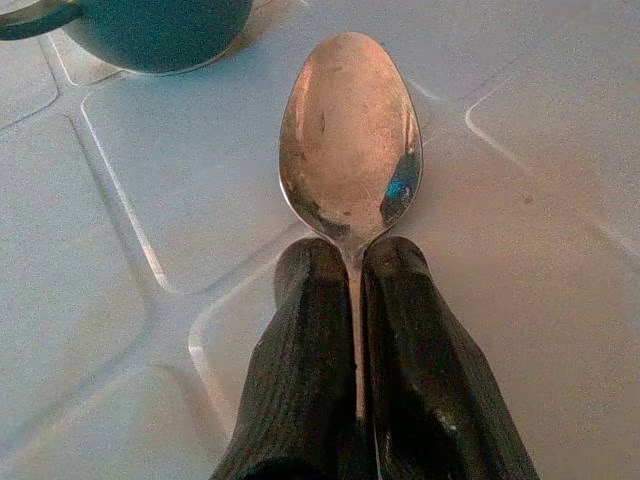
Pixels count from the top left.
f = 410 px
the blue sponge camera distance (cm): Not found.
